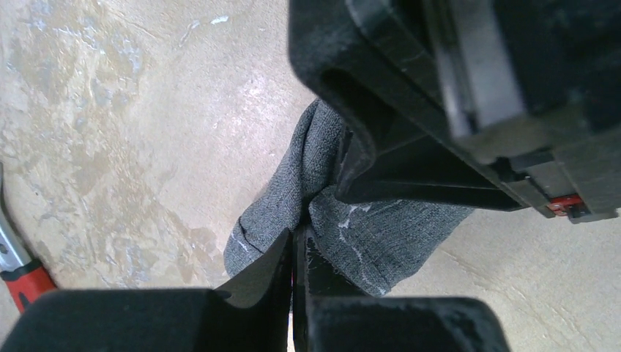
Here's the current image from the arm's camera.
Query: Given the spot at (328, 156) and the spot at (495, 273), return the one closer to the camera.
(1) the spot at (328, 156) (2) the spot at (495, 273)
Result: (1)
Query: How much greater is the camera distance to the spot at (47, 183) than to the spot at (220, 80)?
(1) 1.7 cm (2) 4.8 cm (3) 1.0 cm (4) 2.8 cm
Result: (2)
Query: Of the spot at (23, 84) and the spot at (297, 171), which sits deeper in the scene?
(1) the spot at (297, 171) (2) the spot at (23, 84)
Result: (2)
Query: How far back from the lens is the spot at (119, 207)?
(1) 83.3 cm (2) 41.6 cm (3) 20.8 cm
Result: (3)
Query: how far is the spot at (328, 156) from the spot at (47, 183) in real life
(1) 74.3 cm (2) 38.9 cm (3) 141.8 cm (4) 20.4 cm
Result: (4)
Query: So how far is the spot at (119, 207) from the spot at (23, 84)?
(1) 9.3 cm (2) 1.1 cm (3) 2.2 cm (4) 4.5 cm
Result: (1)
